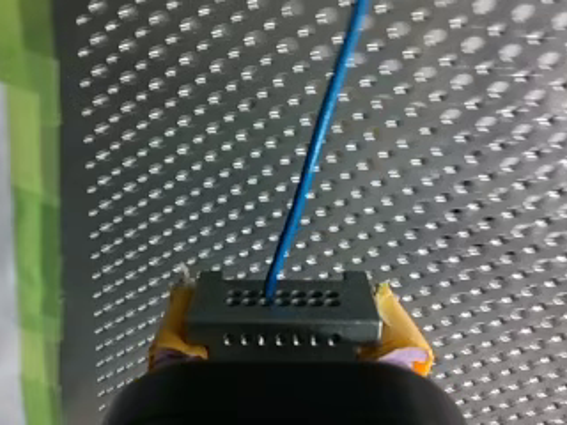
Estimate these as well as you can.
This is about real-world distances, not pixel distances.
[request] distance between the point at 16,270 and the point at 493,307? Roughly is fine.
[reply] Approx. 38 centimetres
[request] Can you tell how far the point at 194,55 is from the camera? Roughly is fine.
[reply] Approx. 33 centimetres
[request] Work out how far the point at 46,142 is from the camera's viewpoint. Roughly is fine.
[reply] Approx. 38 centimetres
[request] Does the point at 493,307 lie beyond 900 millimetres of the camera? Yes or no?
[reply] No
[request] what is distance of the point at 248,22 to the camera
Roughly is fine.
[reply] Approx. 31 centimetres
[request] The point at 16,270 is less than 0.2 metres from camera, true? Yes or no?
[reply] No
